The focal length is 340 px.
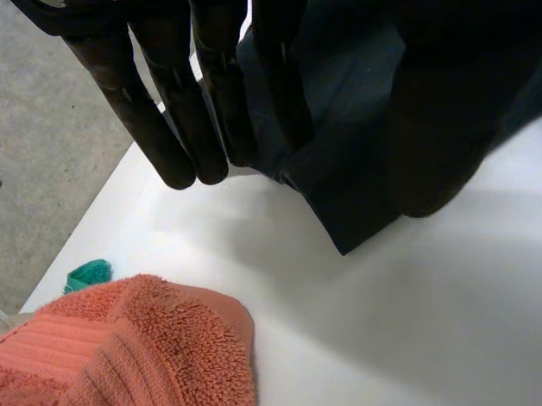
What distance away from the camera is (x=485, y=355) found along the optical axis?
0.089m

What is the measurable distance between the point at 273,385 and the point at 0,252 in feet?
1.473

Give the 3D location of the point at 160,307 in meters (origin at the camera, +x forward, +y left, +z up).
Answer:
(0.143, 0.047, -0.045)

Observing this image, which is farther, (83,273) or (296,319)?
(83,273)

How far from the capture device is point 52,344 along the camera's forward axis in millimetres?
177

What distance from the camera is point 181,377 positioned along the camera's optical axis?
120 millimetres

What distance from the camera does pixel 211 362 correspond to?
12.6 centimetres

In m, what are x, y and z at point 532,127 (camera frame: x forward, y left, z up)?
(0.118, -0.092, 0.027)

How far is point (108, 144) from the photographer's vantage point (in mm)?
491

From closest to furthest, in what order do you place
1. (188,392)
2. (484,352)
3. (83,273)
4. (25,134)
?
(484,352) < (188,392) < (83,273) < (25,134)

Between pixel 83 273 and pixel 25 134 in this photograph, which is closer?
pixel 83 273

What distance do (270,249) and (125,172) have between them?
0.345 metres

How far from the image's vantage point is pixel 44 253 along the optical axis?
450mm

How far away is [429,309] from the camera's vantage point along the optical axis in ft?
0.341

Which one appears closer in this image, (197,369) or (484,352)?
(484,352)

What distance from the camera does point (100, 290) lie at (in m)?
0.185

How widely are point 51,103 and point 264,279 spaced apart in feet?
1.425

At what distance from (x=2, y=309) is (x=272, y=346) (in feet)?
1.481

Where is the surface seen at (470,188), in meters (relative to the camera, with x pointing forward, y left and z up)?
(0.120, -0.071, 0.005)

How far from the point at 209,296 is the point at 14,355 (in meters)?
0.120

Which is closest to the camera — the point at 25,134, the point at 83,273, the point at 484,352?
the point at 484,352

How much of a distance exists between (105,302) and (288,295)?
0.332 ft

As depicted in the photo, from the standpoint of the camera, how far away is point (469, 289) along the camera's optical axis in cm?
10.0
